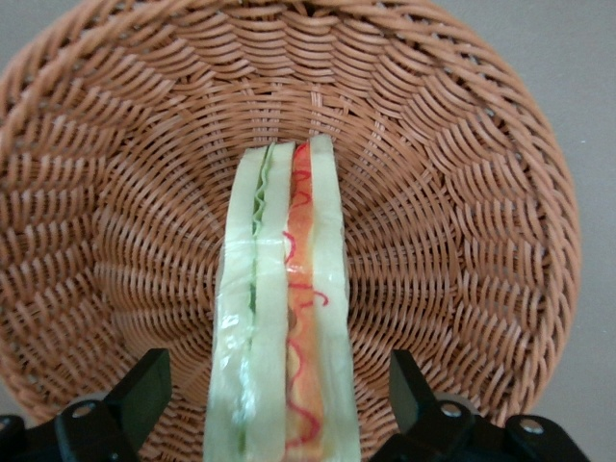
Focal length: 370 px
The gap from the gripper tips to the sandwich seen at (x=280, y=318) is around 3.7 cm.
